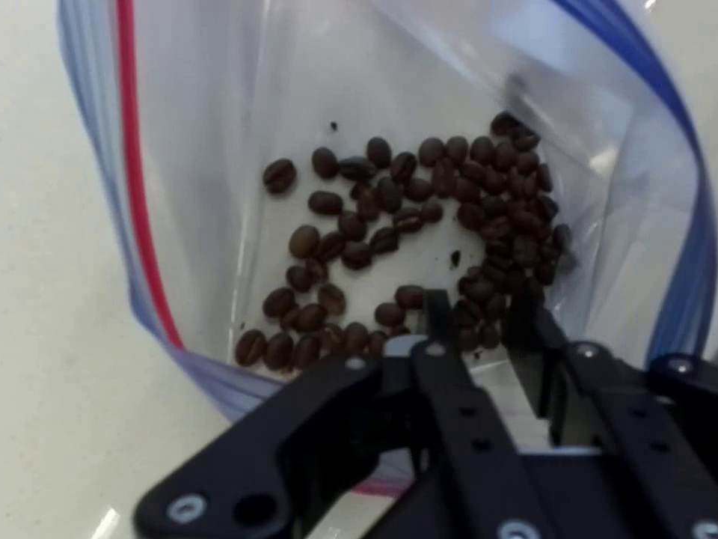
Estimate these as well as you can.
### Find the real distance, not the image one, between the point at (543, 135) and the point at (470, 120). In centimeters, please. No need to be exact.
approximately 3 centimeters

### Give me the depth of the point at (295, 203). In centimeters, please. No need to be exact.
approximately 17 centimeters

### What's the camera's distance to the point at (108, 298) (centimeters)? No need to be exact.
approximately 16 centimeters

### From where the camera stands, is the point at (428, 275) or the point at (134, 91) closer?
the point at (134, 91)

